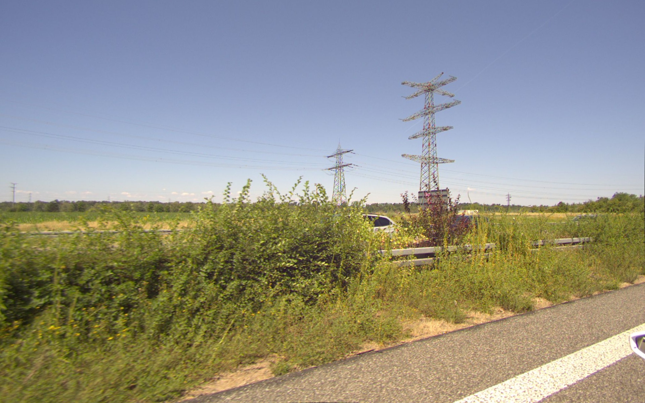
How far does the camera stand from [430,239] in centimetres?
639

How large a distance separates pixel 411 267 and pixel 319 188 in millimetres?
1925

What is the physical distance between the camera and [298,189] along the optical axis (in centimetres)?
465

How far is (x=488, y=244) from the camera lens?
6658 mm

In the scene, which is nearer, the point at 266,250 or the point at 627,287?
the point at 266,250

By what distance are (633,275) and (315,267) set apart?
764 cm

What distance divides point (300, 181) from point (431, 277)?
2.36 m

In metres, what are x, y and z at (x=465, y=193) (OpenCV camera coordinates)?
(2.80, -0.21, 6.62)

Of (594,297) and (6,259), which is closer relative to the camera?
(6,259)

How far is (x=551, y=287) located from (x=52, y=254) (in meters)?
6.90

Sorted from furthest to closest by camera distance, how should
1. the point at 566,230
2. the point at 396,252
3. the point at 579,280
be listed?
the point at 566,230 > the point at 579,280 > the point at 396,252

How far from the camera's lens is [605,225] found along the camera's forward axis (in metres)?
9.45

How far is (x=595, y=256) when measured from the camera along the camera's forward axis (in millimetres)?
7961

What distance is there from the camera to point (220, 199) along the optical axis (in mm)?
4172

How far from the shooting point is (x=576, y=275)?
6067 mm

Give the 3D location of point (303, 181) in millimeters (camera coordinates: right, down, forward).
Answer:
(-298, -306, 4662)

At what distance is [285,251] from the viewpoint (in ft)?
14.3

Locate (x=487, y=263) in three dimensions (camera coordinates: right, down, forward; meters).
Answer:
(2.92, 1.04, 5.96)

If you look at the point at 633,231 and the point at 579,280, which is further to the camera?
the point at 633,231

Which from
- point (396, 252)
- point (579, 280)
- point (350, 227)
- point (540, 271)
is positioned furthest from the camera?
point (540, 271)

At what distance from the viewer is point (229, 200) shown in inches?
175

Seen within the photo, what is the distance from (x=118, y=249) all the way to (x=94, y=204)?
764mm

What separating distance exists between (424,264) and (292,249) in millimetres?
3276
